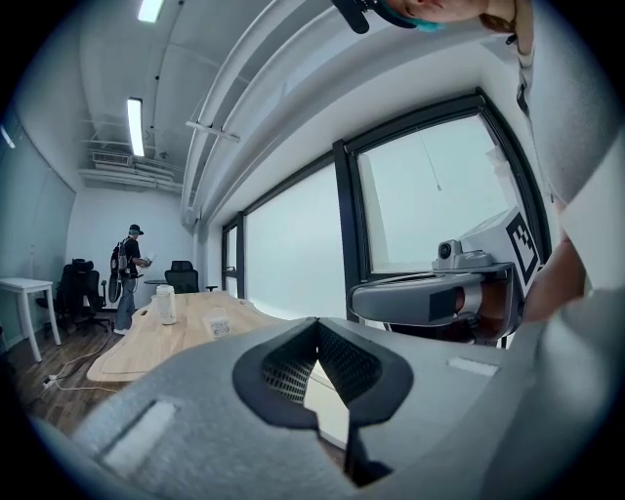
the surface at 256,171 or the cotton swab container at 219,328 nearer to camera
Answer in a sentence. Depth-wise, of the surface at 256,171 and the cotton swab container at 219,328, the nearer is the cotton swab container at 219,328.
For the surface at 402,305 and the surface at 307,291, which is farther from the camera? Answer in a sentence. Comparing how far the surface at 402,305 and the surface at 307,291 are from the camera, the farther is the surface at 307,291.
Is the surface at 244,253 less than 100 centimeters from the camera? no
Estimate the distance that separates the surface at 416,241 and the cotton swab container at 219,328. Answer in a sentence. From the surface at 416,241 to the cotton swab container at 219,328 it is 94.9 centimeters.
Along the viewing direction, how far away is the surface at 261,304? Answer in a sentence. Looking through the camera, the surface at 261,304 is about 157.3 centimeters away.
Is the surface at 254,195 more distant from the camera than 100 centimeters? yes
